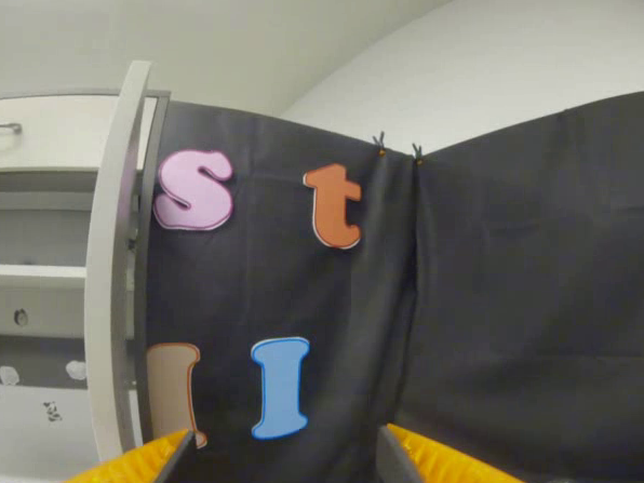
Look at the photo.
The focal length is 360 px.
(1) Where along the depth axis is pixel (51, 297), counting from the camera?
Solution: Approximately 0.512 m
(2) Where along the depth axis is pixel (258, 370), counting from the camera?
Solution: Approximately 0.722 m
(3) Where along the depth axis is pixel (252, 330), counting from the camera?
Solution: Approximately 0.737 m
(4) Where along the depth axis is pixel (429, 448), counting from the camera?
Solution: Approximately 0.113 m
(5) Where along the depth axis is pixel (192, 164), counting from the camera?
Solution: Approximately 0.752 m
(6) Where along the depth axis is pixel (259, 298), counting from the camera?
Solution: Approximately 0.760 m
